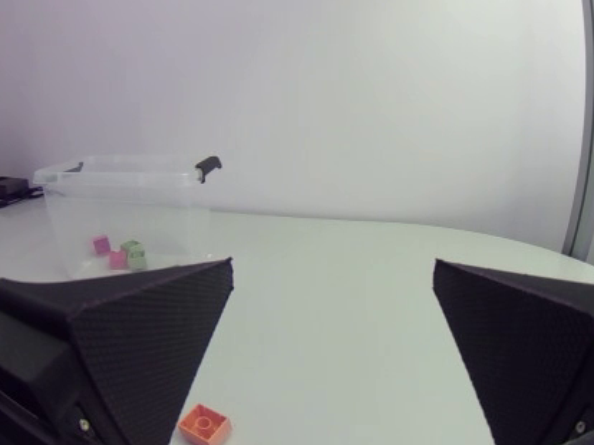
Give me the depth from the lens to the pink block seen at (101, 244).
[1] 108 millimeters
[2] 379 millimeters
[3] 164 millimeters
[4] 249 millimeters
2
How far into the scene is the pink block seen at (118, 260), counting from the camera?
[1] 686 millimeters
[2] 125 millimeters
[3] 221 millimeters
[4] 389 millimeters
4
